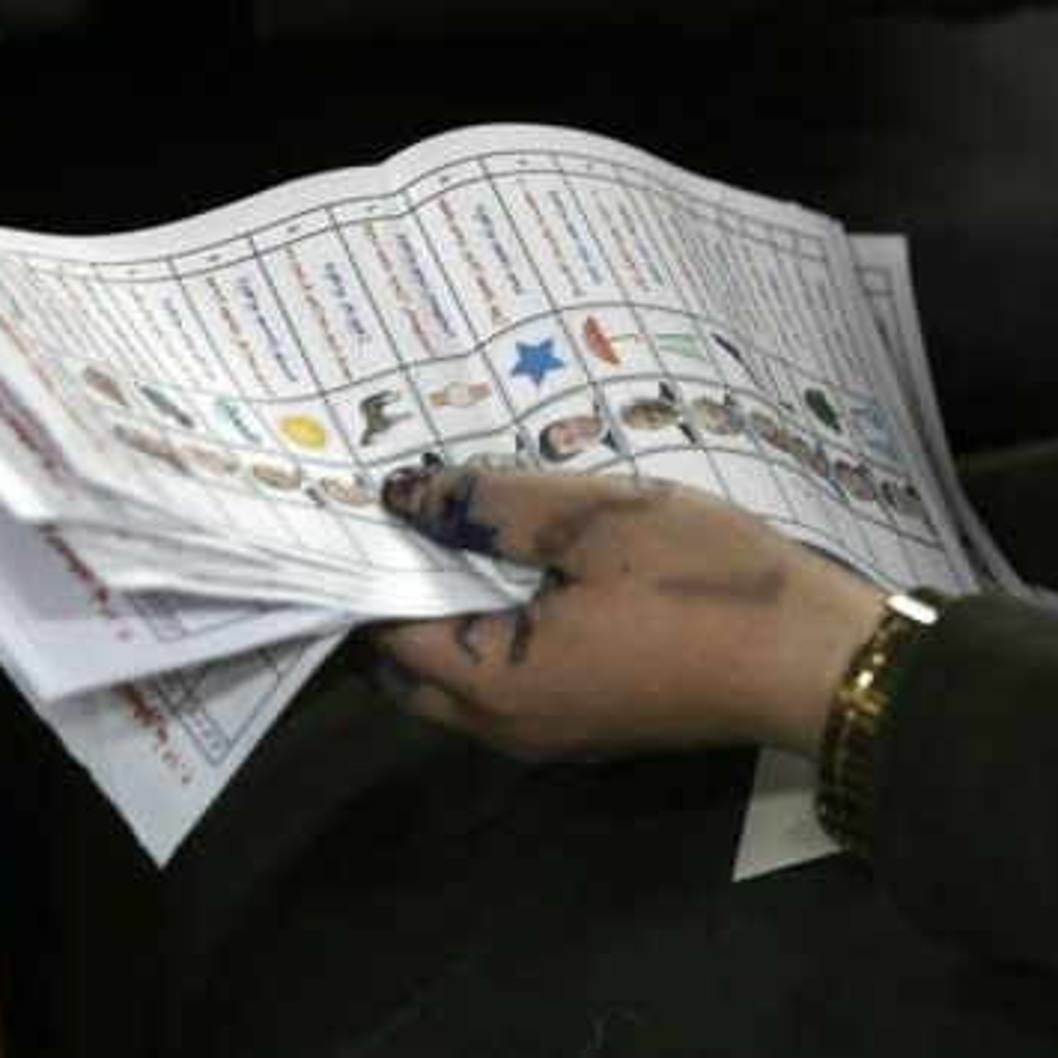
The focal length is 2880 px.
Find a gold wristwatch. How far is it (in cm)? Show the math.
Location: (865, 713)
Endpoints: (830, 832), (910, 591)
Apparent size = √((910 − 830)² + (832 − 591)²) = 254 px
Actual size ≈ 6.0 cm
Distance from the camera = focal length × actual size / apparent size = 2880 × 6.0 / 254 = 68.0 cm
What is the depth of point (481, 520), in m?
0.700
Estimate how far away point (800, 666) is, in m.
0.693
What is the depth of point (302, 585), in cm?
67.0
